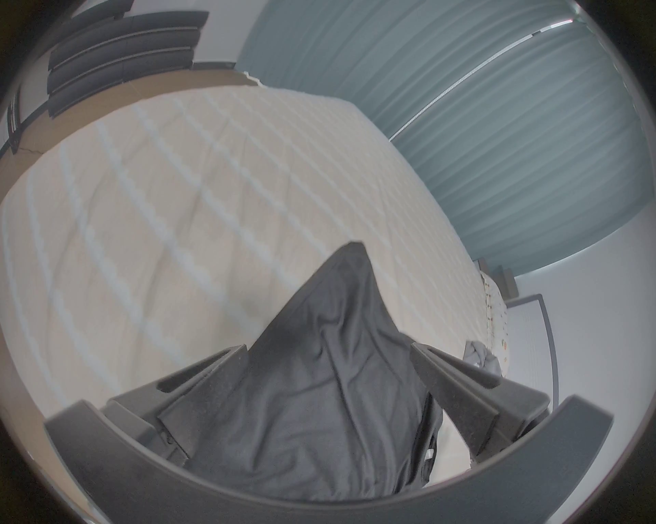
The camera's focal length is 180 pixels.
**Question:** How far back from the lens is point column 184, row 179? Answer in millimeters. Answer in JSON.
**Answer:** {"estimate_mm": 184}

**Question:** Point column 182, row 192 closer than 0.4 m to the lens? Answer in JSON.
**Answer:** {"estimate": true}

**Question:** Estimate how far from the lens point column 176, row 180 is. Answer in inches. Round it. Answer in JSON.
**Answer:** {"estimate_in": 7}

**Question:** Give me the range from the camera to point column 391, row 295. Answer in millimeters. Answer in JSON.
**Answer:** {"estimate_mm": 338}

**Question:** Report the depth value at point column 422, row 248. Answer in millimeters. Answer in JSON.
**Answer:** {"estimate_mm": 523}

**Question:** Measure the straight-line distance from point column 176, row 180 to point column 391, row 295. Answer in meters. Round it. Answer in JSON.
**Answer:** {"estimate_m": 0.41}

